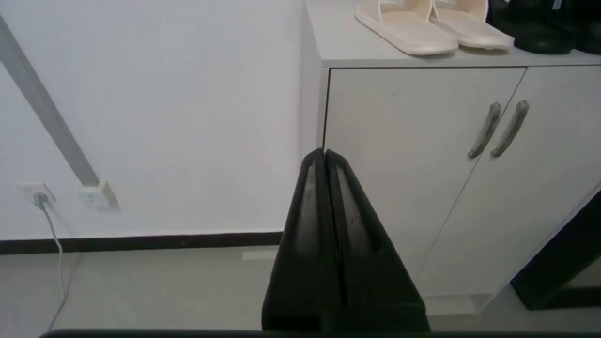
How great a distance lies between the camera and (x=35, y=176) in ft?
2.73

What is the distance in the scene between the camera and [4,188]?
0.85 metres

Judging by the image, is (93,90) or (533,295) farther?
(533,295)

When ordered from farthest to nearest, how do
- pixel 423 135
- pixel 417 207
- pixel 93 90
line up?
pixel 93 90 > pixel 417 207 > pixel 423 135

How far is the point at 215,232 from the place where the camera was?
1042mm

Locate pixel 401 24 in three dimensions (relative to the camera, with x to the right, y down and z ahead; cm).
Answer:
(14.4, -21.0, 42.4)

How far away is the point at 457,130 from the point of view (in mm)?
458

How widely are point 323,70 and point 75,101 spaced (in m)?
0.64

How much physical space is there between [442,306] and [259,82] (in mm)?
888

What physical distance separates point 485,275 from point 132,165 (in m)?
0.99

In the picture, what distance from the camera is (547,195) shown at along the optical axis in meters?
0.59

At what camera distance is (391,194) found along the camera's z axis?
1.784ft

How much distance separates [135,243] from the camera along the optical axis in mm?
1032

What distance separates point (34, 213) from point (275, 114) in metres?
0.82

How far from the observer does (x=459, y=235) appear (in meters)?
0.65

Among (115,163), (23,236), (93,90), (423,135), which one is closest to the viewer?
(423,135)

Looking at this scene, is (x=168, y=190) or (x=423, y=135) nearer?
(x=423, y=135)

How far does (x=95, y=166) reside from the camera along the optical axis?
0.82 m

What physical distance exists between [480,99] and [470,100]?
14 mm

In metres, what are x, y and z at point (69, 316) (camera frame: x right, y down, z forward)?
(-0.692, 0.431, 0.909)

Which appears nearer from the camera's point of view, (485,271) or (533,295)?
(485,271)

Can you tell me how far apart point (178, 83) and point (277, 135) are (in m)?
0.26

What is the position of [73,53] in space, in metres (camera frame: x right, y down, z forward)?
(-0.472, -0.252, 0.632)
